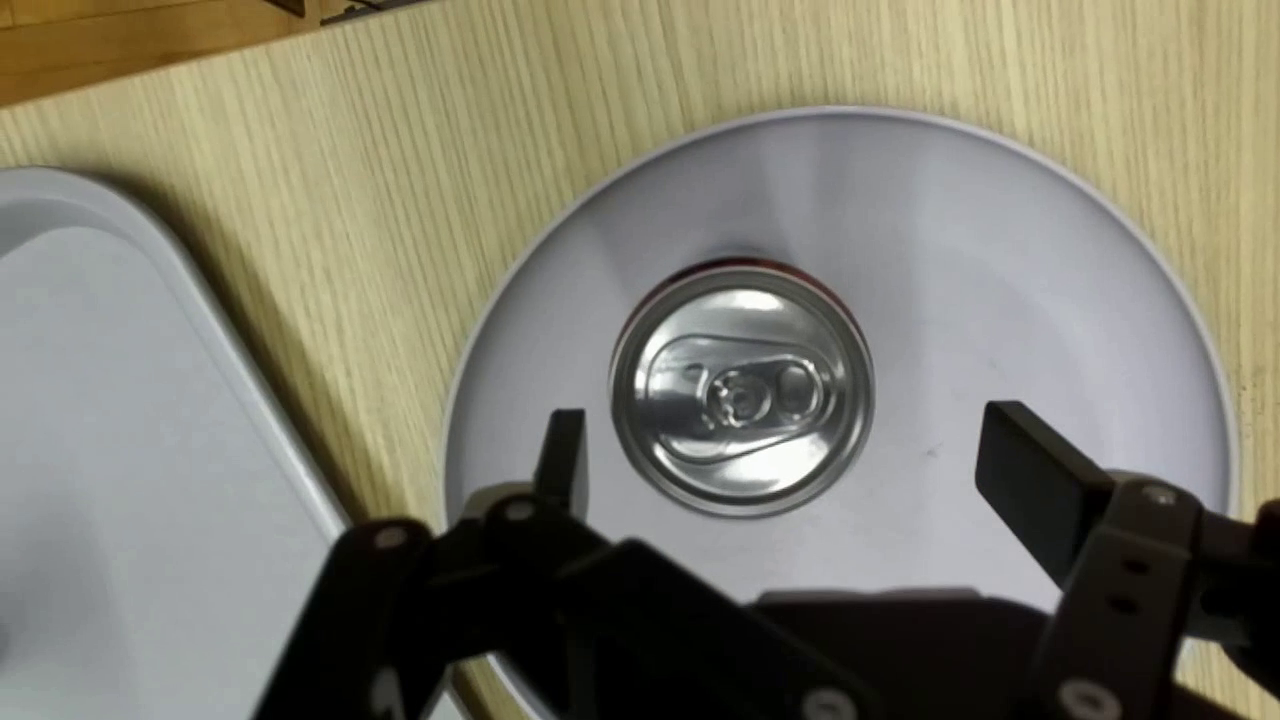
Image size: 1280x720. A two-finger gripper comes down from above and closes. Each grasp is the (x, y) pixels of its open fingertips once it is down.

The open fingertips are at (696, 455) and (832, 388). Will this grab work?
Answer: No

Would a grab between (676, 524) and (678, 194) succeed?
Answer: Yes

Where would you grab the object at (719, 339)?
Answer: [[582, 393], [895, 339]]

